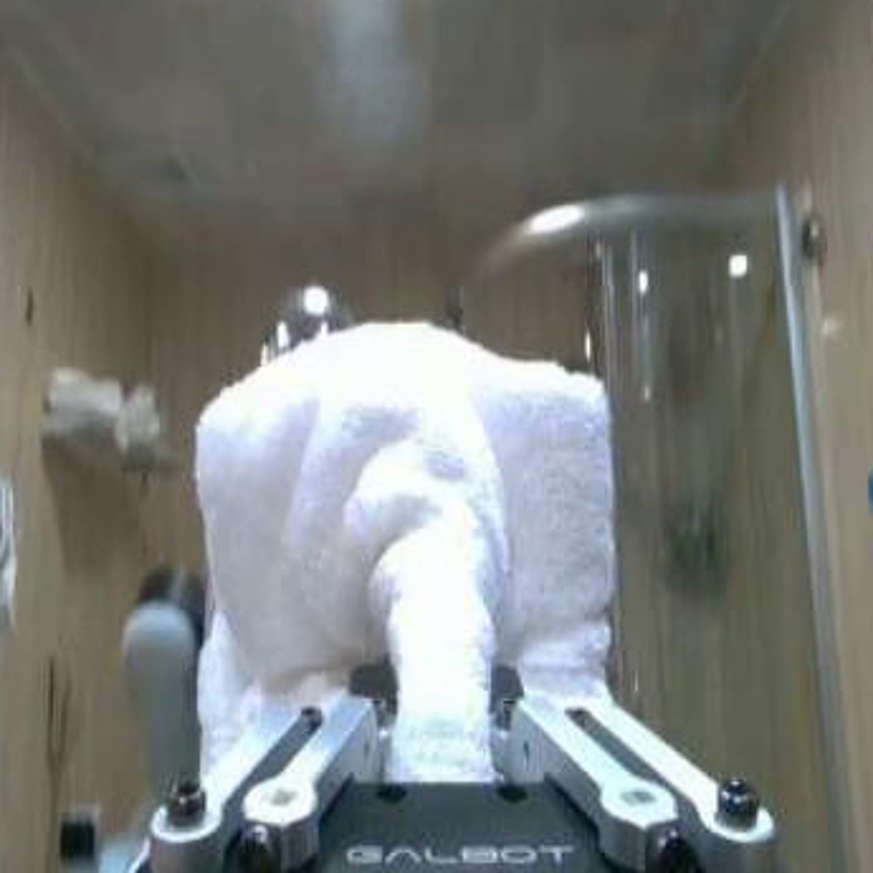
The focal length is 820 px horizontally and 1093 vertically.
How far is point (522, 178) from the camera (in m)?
2.680
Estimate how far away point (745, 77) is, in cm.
225.1
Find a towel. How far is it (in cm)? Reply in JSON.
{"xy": [408, 484], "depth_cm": 20.9}
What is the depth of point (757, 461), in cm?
210.5
